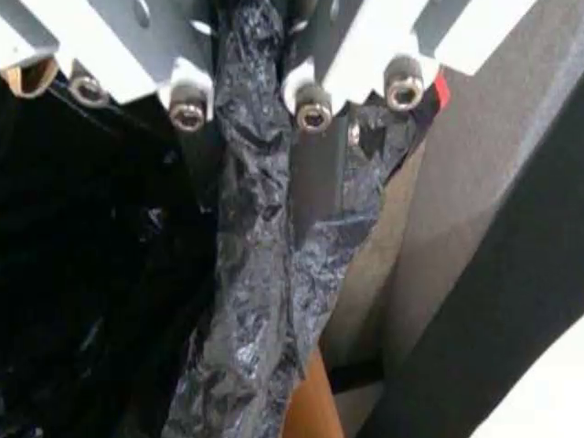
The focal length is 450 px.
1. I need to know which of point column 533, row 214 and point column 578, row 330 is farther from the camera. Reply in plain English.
I think point column 533, row 214.
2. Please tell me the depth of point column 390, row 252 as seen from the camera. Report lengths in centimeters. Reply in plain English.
79.5 cm or so.
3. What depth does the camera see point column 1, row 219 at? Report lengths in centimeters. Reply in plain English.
Maybe 21.2 cm.
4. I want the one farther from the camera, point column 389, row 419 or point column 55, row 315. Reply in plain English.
It's point column 389, row 419.
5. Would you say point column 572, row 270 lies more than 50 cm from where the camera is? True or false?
False
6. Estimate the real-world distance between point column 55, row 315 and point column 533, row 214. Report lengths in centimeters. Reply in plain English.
~38.0 cm
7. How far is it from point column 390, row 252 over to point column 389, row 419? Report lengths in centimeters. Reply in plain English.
23.0 cm or so.
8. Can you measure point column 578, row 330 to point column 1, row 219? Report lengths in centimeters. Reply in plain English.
The distance is about 34.9 cm.
